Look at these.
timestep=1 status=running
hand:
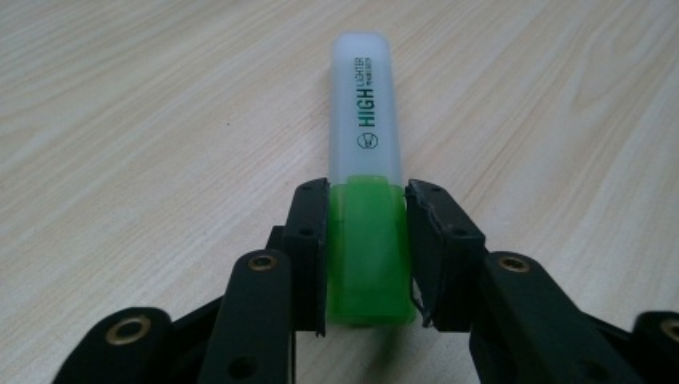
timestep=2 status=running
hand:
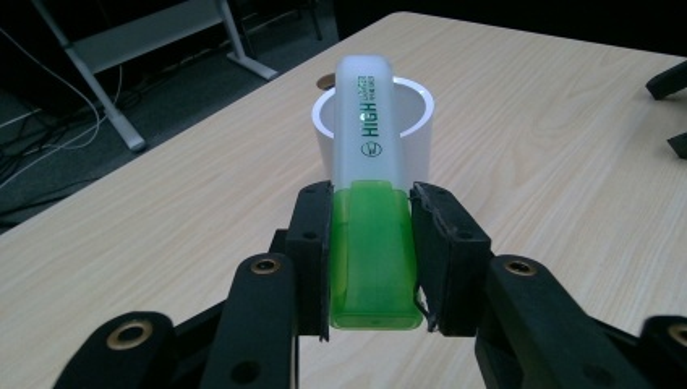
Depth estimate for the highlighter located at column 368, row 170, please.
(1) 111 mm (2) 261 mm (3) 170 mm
(1) 111 mm

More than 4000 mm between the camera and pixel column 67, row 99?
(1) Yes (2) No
(2) No

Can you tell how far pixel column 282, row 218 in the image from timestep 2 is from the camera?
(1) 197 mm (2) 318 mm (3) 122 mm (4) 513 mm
(2) 318 mm

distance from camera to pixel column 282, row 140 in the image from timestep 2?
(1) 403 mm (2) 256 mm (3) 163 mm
(1) 403 mm

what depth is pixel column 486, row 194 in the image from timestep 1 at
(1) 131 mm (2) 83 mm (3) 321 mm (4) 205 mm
(1) 131 mm

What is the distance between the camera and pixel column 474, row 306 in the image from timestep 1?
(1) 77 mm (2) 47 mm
(1) 77 mm

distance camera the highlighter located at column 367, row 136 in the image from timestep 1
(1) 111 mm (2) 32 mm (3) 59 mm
(1) 111 mm

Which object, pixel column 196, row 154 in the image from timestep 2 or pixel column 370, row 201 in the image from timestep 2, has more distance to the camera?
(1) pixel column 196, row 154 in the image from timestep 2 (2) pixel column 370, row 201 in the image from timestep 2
(1) pixel column 196, row 154 in the image from timestep 2

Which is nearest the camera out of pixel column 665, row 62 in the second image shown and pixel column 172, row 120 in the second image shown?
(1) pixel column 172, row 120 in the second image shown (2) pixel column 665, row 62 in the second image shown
(2) pixel column 665, row 62 in the second image shown

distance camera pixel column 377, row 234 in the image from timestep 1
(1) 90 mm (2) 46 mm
(1) 90 mm

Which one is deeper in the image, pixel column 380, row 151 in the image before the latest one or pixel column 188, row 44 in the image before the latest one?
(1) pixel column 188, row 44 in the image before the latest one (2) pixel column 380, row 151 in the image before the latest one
(1) pixel column 188, row 44 in the image before the latest one

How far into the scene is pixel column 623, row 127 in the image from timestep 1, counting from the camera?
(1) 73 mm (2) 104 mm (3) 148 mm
(3) 148 mm

